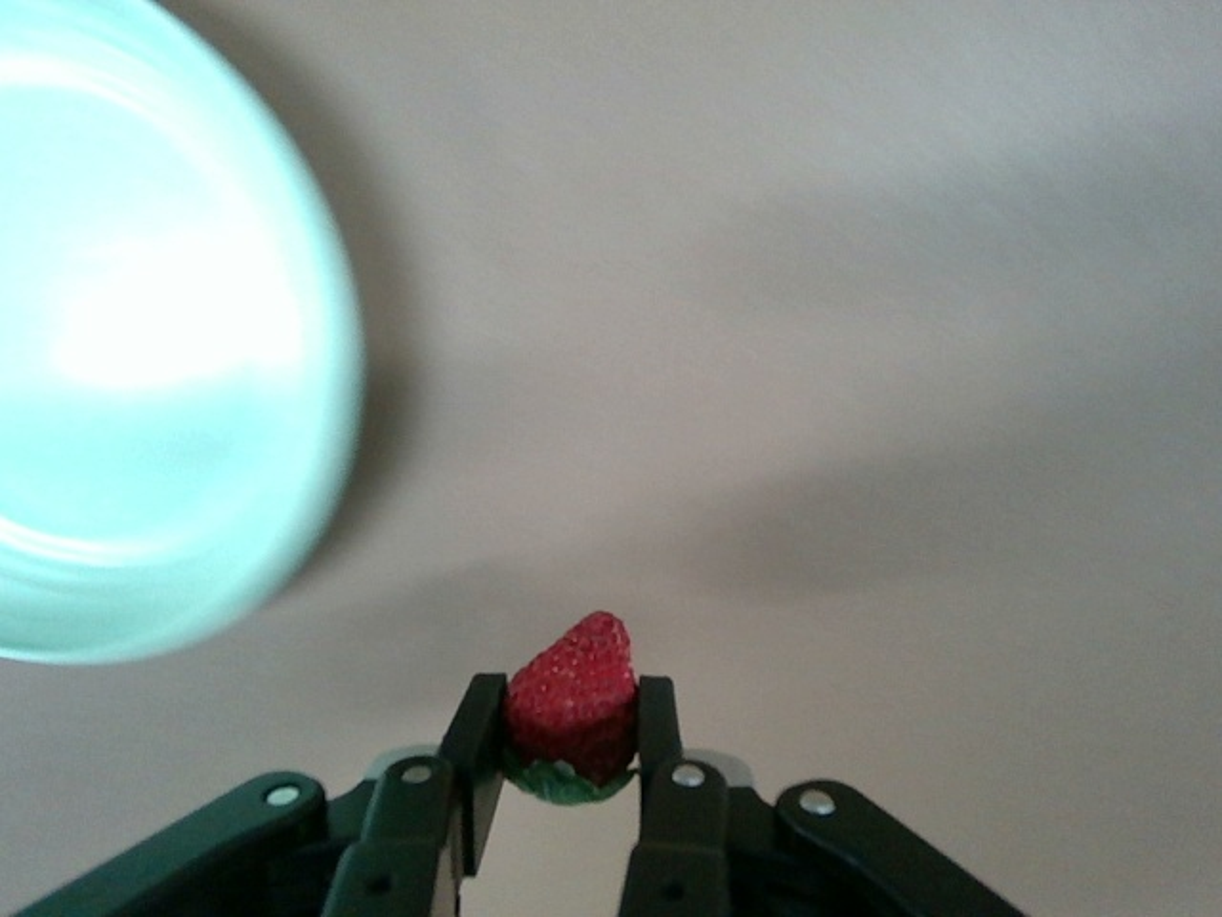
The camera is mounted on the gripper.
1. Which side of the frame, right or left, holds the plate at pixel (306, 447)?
left
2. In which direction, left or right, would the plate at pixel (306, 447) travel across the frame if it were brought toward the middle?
right
